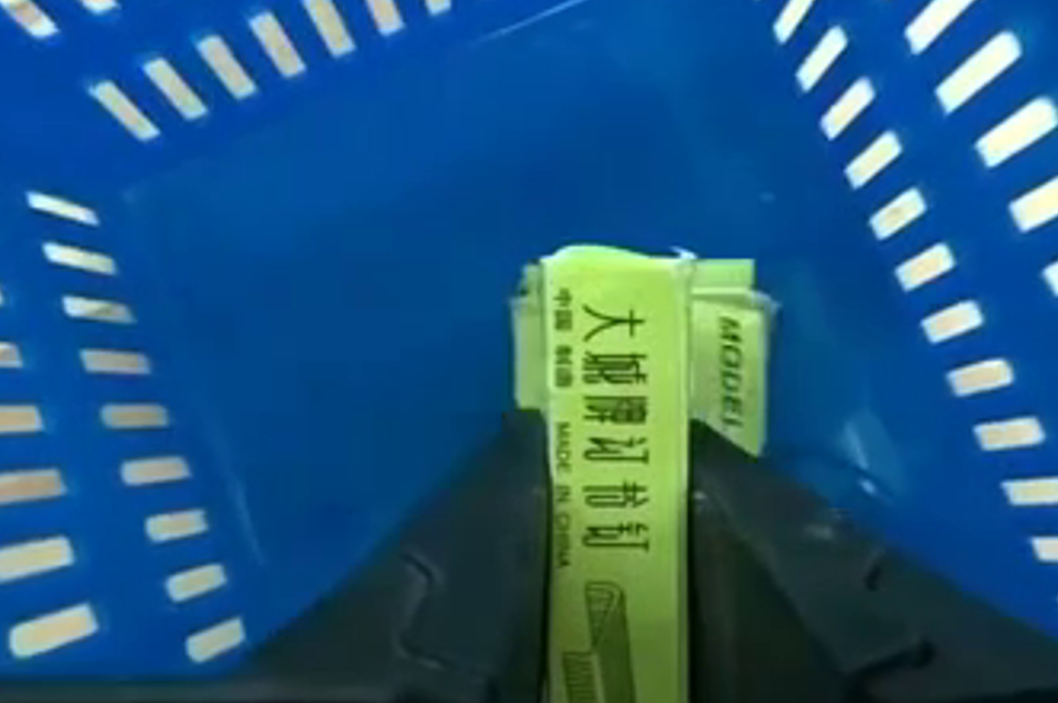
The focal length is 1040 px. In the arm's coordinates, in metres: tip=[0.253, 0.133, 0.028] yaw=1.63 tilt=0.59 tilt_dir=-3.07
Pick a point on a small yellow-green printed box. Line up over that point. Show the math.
Small yellow-green printed box: at (621, 493)
Spot straight below the gripper: (606, 463)
Error right in the picture: about 0.000 m
Error up in the picture: about -0.004 m
Picture right, in the arm's axes = (cos(yaw), sin(yaw)) = (cos(1.63), sin(1.63)) = (-0.059, 0.998)
Picture up, in the arm's axes = (-sin(yaw), cos(yaw)) = (-0.998, -0.059)
Move = error right * picture right + error up * picture up = 0.000 * (-0.059, 0.998) + (-0.004) * (-0.998, -0.059) = (0.004, 0.000) m
Goal = tip + move = (0.253, 0.133) + (0.004, 0.000) = (0.257, 0.133) m
Length of the move = sqrt(0.004^2 + 0.000^2) = 0.004 m
Already lined up (within 0.02 m)? 0.004 < 0.02, so yes
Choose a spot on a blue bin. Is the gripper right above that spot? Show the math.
Blue bin: at (279, 113)
Spot straight below the gripper: (606, 463)
Error right in the picture: about -0.044 m
Error up in the picture: about 0.052 m
Picture right, in the arm's axes = (cos(yaw), sin(yaw)) = (cos(1.63), sin(1.63)) = (-0.059, 0.998)
Picture up, in the arm's axes = (-sin(yaw), cos(yaw)) = (-0.998, -0.059)
Move = error right * picture right + error up * picture up = -0.044 * (-0.059, 0.998) + 0.052 * (-0.998, -0.059) = (-0.049, -0.047) m
Goal = tip + move = (0.253, 0.133) + (-0.049, -0.047) = (0.204, 0.086) m
Length of the move = sqrt((-0.049)^2 + (-0.047)^2) = 0.068 m
Lined up (within 0.02 m)? 0.068 >= 0.02, so no
